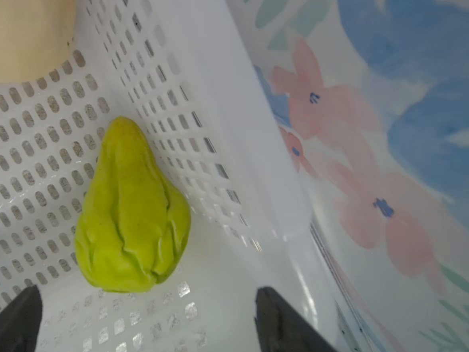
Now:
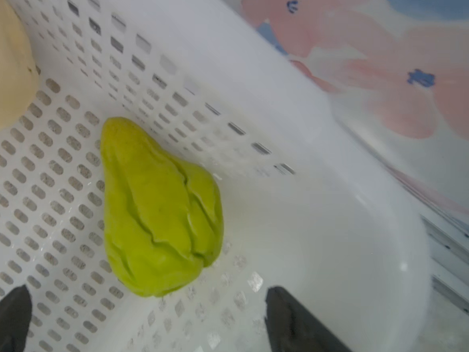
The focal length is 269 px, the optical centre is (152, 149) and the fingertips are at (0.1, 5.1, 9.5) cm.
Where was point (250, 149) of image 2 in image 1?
[234, 215]
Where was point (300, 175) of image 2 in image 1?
[263, 253]
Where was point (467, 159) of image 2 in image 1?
[387, 278]
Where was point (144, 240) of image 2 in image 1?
[116, 244]
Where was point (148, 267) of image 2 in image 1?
[110, 267]
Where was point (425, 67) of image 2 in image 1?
[390, 202]
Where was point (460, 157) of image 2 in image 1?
[383, 274]
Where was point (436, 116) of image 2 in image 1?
[380, 238]
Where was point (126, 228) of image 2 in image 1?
[104, 227]
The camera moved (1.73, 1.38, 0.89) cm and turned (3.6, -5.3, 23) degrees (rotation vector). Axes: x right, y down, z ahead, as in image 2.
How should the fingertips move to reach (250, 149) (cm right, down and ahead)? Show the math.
Match in image 1: (234, 215)
Lens distortion: small, but non-square pixels can throw off triangulation
Estimated depth ~ 10.2 cm
Right of the camera = (x - centre x) * depth / focal length = (250 - 152) * 10.2 / 269 = 3.7 cm
Down from the camera = (y - centre y) * depth / focal length = (149 - 149) * 10.2 / 269 = 0.0 cm
Offset = (right, down, depth) - fingertips = (3.7, 0.0, 10.2) - (0.1, 5.1, 9.5) = (3.6, -5.1, 0.7) cm
If I closed now, would that point be between the fingertips? no
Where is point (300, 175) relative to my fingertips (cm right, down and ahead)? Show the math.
Match in image 1: (263, 253)
Lens distortion: small, but non-square pixels can throw off triangulation
Estimated depth ~ 9.4 cm
Right of the camera = (x - centre x) * depth / focal length = (300 - 152) * 9.4 / 269 = 5.2 cm
Down from the camera = (y - centre y) * depth / focal length = (175 - 149) * 9.4 / 269 = 0.9 cm
Offset = (right, down, depth) - fingertips = (5.2, 0.9, 9.4) - (0.1, 5.1, 9.5) = (5.1, -4.2, -0.1) cm
If I closed now, would that point be between the fingertips? no
